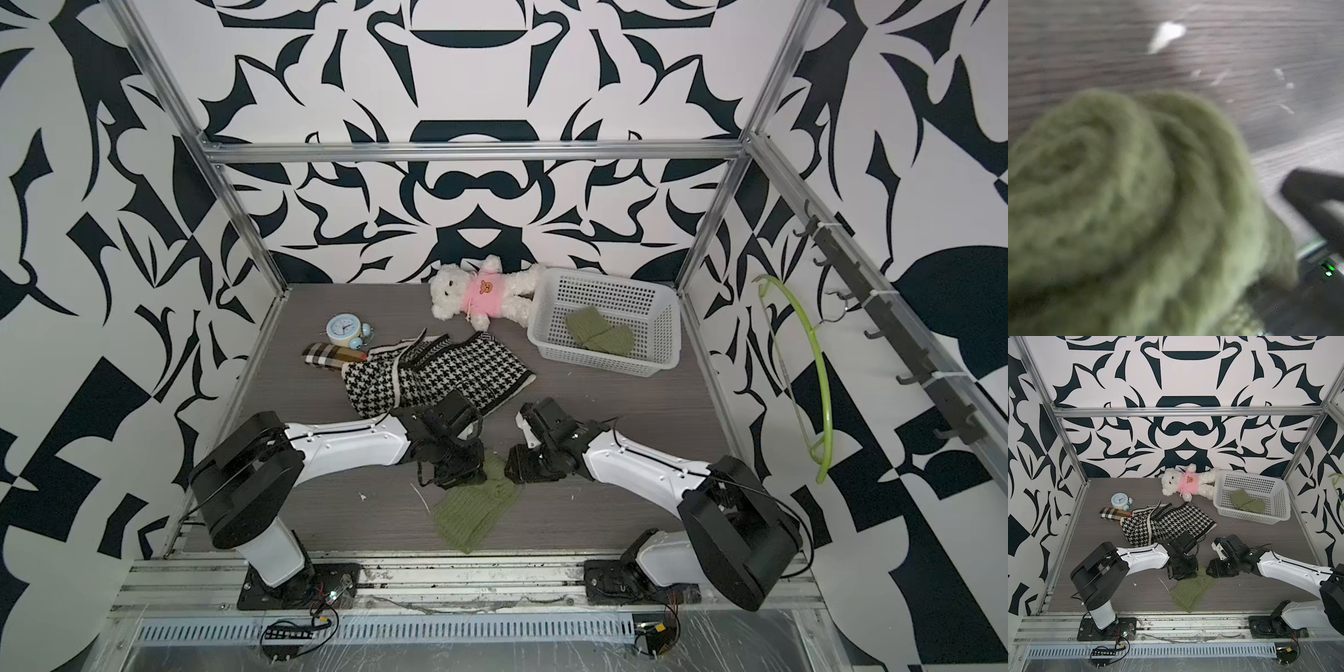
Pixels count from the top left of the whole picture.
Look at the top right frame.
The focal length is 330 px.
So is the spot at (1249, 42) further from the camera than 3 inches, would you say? Yes.
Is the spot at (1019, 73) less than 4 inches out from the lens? Yes.
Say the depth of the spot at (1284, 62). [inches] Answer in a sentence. The camera is separated from the spot at (1284, 62) by 5 inches.
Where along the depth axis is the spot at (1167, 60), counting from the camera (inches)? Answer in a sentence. Looking through the camera, the spot at (1167, 60) is about 4 inches away.
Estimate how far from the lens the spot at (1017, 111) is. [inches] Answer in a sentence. From where the picture was taken, the spot at (1017, 111) is about 3 inches away.
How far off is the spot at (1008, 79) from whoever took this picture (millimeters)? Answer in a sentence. The distance from the camera to the spot at (1008, 79) is 61 millimeters.
